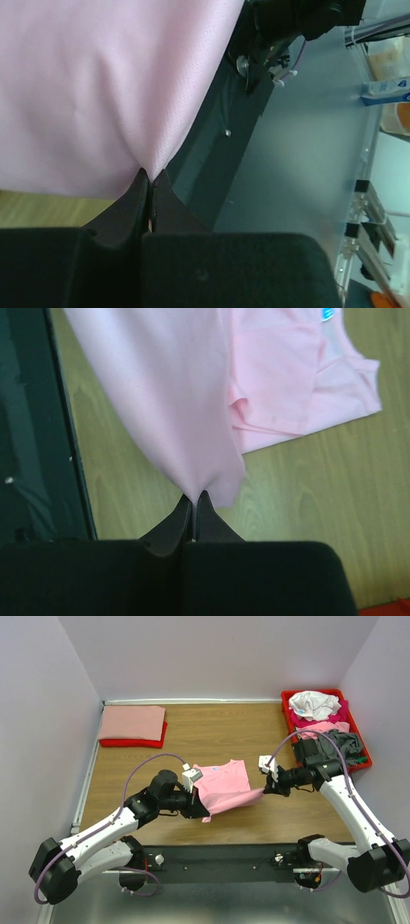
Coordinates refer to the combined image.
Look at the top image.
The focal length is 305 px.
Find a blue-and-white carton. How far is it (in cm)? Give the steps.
Pixel: (387, 91)
Edge pixels: (384, 80), (387, 102)
Size in the image = √((387 - 384)² + (102 - 80)²) = 22 px
Physical size ≈ 5.2 cm
Depth = focal length × physical size / size in the image = 305 × 5.2 / 22 = 72.1 cm
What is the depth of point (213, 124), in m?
0.378
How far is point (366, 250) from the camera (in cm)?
65.5
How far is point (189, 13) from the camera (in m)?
0.149
